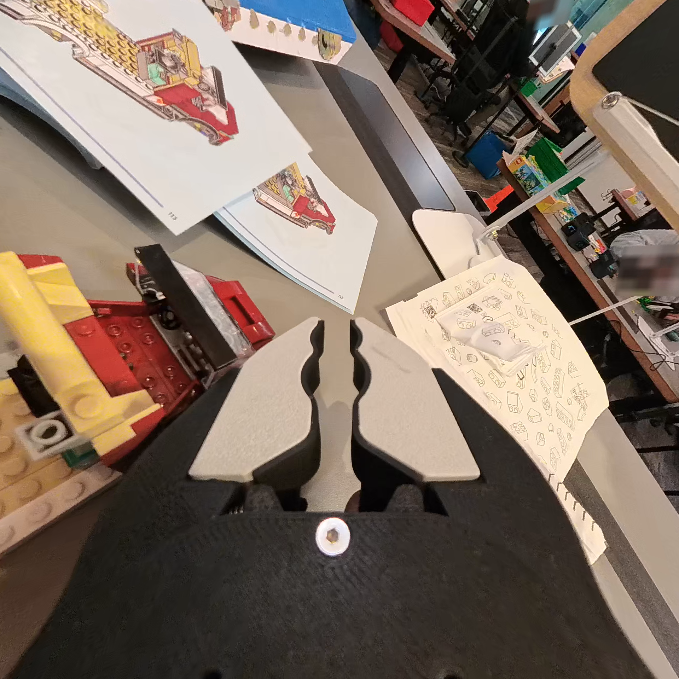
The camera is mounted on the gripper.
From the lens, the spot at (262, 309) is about 7.0 inches away.
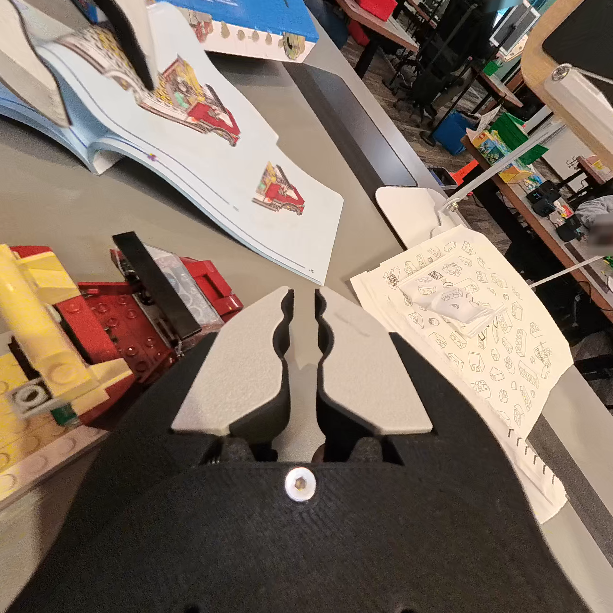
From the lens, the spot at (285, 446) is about 5.8 inches away.
